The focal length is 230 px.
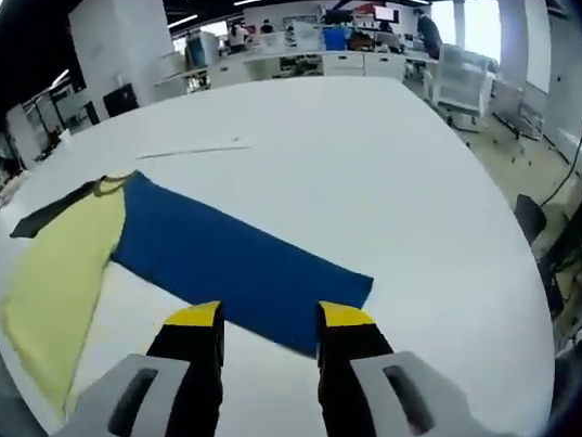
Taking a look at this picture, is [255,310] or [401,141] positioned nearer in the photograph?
[255,310]

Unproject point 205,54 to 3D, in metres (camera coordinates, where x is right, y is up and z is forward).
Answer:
(-0.808, 1.604, 1.715)

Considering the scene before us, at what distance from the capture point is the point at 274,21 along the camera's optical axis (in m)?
4.68

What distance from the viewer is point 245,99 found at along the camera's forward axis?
65.6cm

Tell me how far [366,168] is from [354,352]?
0.941 feet

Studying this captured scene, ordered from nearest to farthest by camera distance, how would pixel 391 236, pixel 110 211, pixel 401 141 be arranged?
1. pixel 391 236
2. pixel 110 211
3. pixel 401 141

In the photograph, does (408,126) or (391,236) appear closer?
(391,236)

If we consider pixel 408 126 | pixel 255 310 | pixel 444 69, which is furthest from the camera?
pixel 444 69

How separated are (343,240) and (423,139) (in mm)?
293

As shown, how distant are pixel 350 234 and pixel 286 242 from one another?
67mm

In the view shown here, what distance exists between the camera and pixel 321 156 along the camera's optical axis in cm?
35.0

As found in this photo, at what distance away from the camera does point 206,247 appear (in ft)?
0.79

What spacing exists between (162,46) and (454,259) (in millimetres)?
3675

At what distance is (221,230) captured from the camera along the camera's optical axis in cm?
25.7

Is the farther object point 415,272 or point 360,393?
point 415,272

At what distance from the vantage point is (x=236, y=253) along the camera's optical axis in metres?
0.23

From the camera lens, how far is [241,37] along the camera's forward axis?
3.33m

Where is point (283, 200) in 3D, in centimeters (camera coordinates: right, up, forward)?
(-1.0, 2.3, 28.8)

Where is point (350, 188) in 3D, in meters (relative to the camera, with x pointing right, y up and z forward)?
(0.078, 0.039, 0.289)

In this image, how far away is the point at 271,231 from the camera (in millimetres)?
251

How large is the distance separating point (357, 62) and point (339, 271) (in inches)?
85.69

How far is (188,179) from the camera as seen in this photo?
0.35 metres

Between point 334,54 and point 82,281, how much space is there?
2.27m
